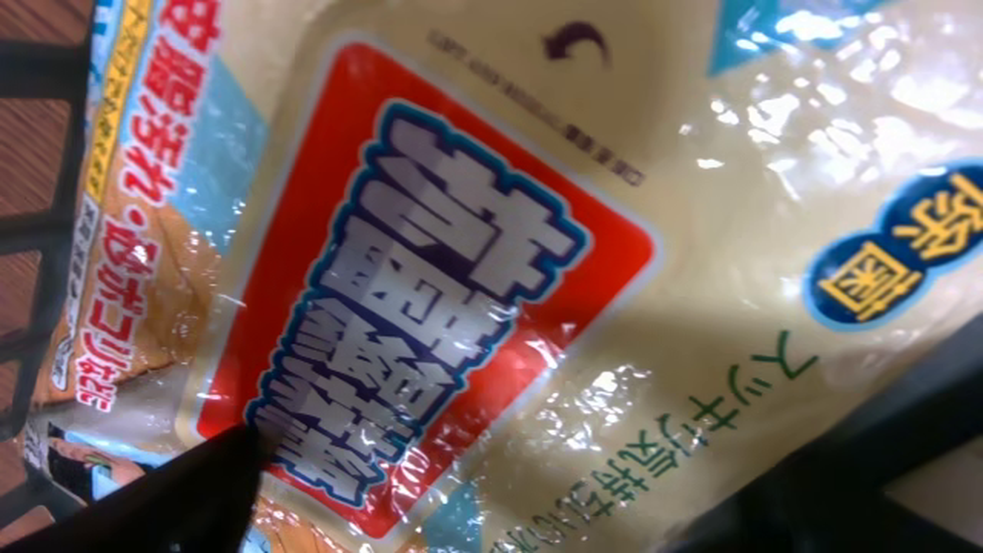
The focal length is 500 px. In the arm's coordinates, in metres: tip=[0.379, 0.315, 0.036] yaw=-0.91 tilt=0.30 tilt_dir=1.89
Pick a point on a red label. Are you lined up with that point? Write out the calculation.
Red label: at (446, 261)
Where the gripper would land: (488, 454)
Offset right in the image: about 0.000 m
Offset up in the image: about 0.043 m
Image right, in the arm's axes = (cos(yaw), sin(yaw)) = (cos(-0.91), sin(-0.91)) = (0.614, -0.790)
Image up, in the arm's axes = (-sin(yaw), cos(yaw)) = (0.790, 0.614)
Move = offset right * image right + offset up * image up = 0.000 * (0.614, -0.790) + 0.043 * (0.790, 0.614) = (0.034, 0.026) m
Target = tip + move = (0.379, 0.315) + (0.034, 0.026) = (0.413, 0.341) m
Distance to move = sqrt(0.034^2 + 0.026^2) = 0.043 m
Lined up (within 0.02 m)? 0.043 >= 0.02, so no
